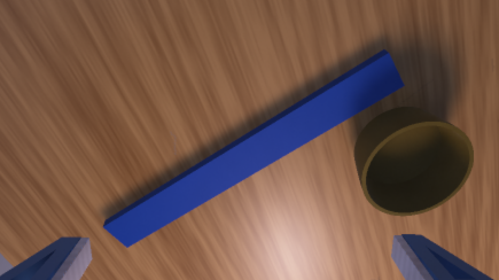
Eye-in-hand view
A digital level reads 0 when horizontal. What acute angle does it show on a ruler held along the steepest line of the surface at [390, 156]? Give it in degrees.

0

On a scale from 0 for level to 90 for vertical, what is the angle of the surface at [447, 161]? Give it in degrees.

81

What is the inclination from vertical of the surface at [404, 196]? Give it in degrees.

9

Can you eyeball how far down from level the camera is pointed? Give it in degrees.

60

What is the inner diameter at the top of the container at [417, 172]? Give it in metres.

0.05

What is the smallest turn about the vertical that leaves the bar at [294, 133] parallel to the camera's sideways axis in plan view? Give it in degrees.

33

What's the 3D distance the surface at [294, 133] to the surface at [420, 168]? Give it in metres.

0.07

